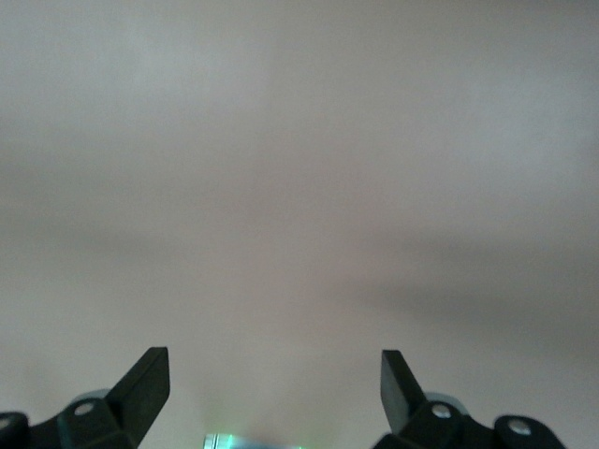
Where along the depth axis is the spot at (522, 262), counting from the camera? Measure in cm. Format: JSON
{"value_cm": 55.9}
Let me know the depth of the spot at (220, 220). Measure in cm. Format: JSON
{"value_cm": 55.7}
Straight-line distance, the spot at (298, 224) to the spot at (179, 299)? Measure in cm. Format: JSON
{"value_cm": 23.4}
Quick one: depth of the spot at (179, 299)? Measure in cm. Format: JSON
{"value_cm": 59.3}
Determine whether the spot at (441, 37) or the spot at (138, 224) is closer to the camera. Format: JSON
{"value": "spot at (441, 37)"}
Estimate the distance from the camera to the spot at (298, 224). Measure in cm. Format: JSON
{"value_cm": 55.6}
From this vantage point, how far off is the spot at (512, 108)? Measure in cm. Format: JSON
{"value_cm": 50.5}
